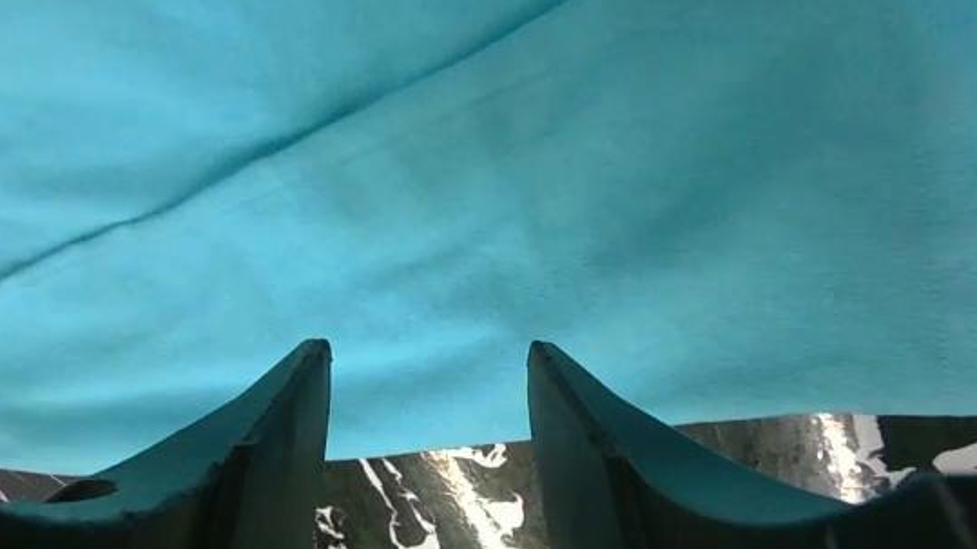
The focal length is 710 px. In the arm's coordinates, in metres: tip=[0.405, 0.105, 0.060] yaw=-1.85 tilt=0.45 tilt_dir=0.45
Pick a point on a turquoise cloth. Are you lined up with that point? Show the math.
Turquoise cloth: pixel (638, 93)
Going straight down, the gripper lands at: (483, 248)
Offset right in the picture: about 0.034 m
Offset up in the picture: about 0.045 m
Picture right, in the arm's axes = (cos(yaw), sin(yaw)) = (cos(-1.85), sin(-1.85)) = (-0.276, -0.961)
Picture up, in the arm's axes = (-sin(yaw), cos(yaw)) = (0.961, -0.276)
Move = offset right * picture right + offset up * picture up = 0.034 * (-0.276, -0.961) + 0.045 * (0.961, -0.276) = (0.034, -0.045) m
Target = tip + move = (0.405, 0.105) + (0.034, -0.045) = (0.439, 0.060) m
Length of the move = sqrt(0.034^2 + (-0.045)^2) = 0.056 m
Lined up (within 0.02 m)? 0.056 >= 0.02, so no
